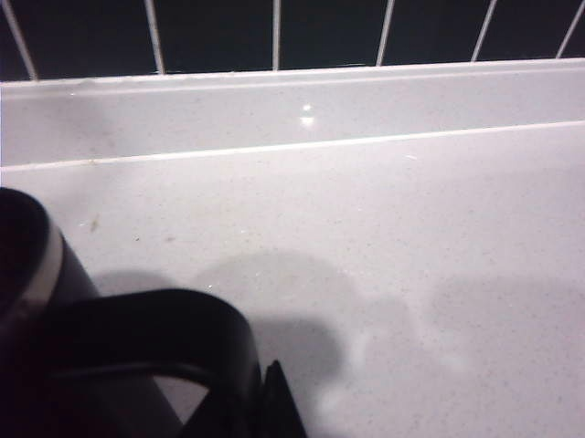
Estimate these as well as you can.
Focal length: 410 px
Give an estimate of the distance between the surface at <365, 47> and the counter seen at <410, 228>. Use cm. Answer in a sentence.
A string stretched from the surface at <365, 47> to the counter seen at <410, 228> would measure 13.3 centimeters.
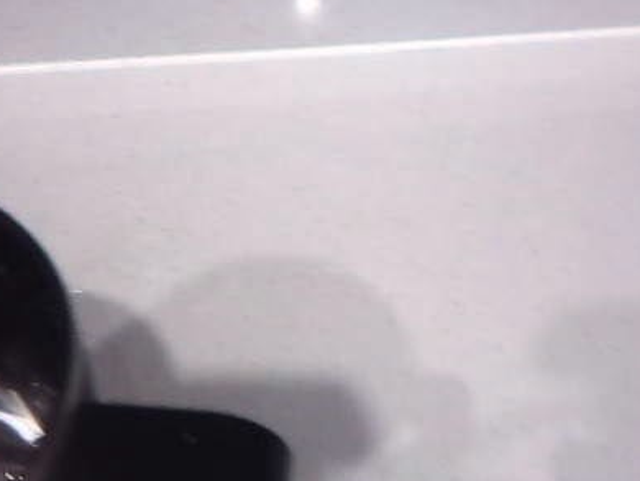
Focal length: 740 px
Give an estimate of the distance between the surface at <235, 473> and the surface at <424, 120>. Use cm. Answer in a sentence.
A string stretched from the surface at <235, 473> to the surface at <424, 120> would measure 24.0 centimeters.
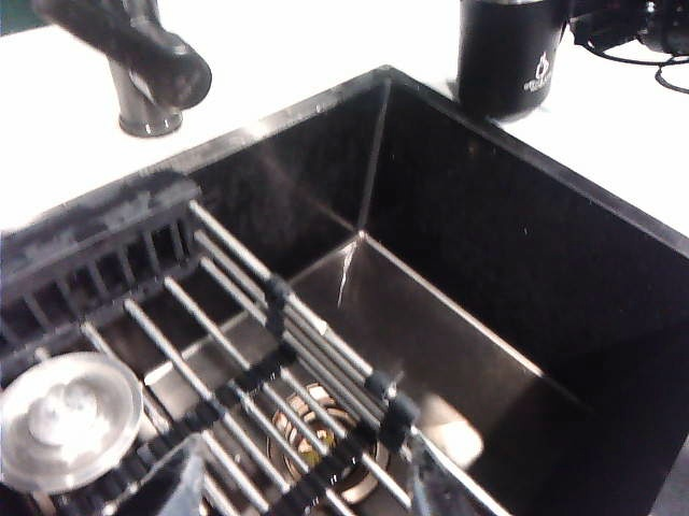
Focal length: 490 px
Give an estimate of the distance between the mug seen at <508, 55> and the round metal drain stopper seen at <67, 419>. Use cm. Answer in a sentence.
A string stretched from the mug seen at <508, 55> to the round metal drain stopper seen at <67, 419> would measure 41.3 centimeters.
